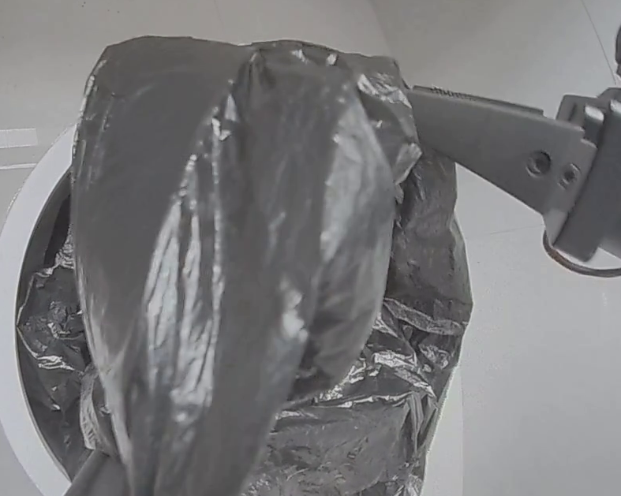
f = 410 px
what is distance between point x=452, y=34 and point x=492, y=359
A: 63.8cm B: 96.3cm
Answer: A
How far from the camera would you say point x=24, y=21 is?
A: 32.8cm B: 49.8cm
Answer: A
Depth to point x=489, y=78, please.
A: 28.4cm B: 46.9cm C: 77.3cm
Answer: C
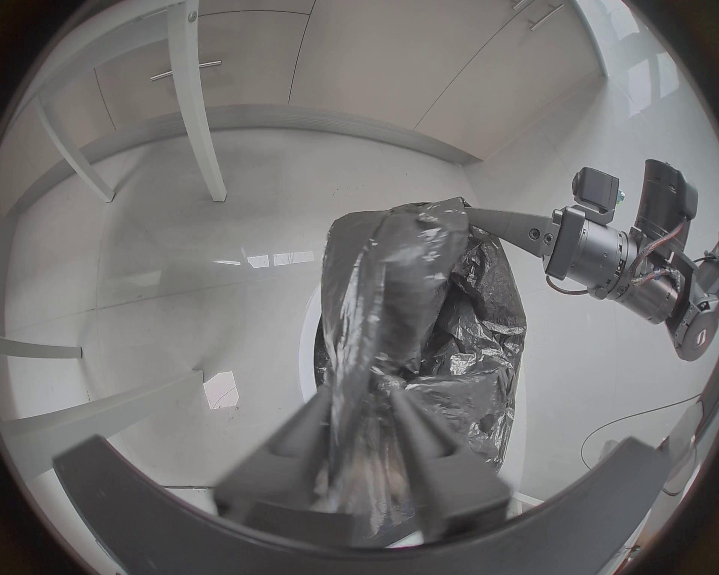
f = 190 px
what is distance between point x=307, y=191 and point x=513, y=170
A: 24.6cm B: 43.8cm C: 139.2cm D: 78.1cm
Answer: D
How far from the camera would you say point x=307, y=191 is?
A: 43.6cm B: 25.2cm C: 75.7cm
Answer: A
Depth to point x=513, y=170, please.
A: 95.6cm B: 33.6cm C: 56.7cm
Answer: C
